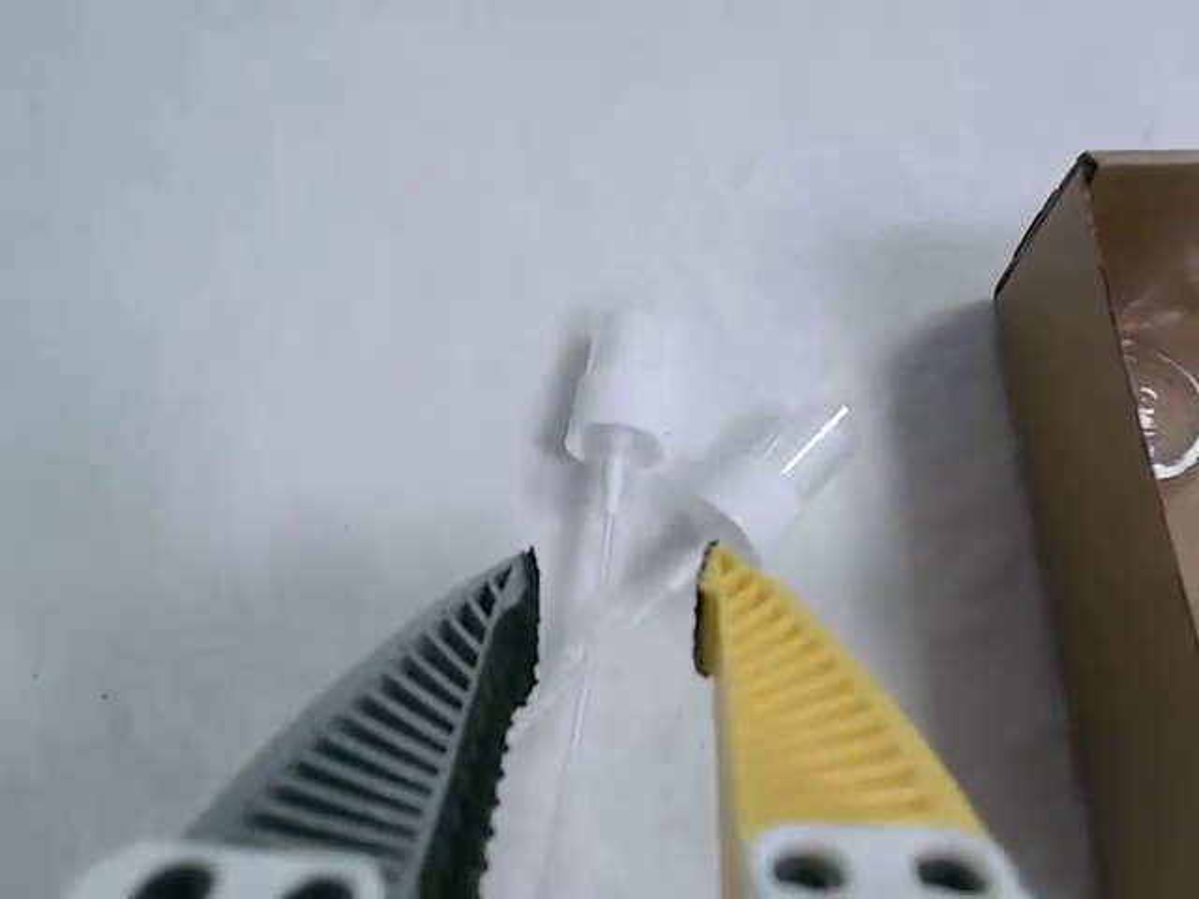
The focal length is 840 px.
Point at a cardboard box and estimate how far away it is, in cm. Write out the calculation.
Position in the image: (1096, 294)
Endpoints: (1096, 154), (1096, 849)
Size in pixels = 849 - 154 = 695 px
True size ≈ 16.7 cm
Depth = focal length * true size / size in pixels = 840 * 16.7 / 695 = 20.2 cm
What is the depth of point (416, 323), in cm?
28.1
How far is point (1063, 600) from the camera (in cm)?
22.1
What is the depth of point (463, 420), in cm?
25.9
